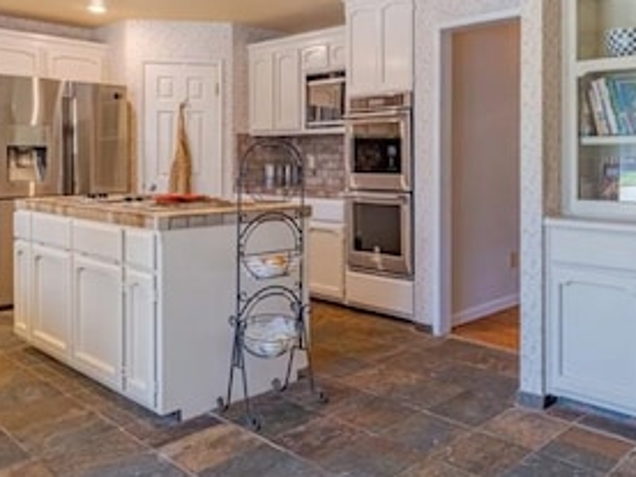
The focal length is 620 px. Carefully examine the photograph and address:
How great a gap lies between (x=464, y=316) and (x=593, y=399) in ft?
5.58

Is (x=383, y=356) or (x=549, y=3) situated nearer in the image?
(x=549, y=3)

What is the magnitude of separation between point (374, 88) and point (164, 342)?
2249 millimetres

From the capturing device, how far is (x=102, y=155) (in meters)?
5.84

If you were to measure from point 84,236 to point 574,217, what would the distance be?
242 centimetres

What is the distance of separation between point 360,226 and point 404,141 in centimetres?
80

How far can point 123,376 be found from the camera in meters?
3.28

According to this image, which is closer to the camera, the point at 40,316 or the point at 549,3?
the point at 549,3

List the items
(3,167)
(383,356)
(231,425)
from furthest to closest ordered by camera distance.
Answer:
(3,167) > (383,356) > (231,425)

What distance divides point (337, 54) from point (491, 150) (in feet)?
4.90

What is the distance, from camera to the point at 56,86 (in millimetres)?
5588

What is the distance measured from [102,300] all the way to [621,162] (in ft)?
8.49

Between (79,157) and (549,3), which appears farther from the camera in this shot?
(79,157)

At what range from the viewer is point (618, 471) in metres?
2.19

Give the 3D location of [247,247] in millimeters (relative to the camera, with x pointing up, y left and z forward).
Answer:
(-33, 290, 3173)

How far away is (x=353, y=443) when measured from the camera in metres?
2.67

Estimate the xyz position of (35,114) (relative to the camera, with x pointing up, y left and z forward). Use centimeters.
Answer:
(101, 208, 553)

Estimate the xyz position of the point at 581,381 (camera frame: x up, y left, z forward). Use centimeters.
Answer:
(-66, -121, 268)

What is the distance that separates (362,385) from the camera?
10.8 ft

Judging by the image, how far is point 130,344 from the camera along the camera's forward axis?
320 cm

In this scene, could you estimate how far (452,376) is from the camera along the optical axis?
3.30 m

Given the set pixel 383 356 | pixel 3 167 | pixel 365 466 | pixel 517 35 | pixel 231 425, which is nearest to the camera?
pixel 365 466

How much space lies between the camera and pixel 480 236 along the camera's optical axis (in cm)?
440
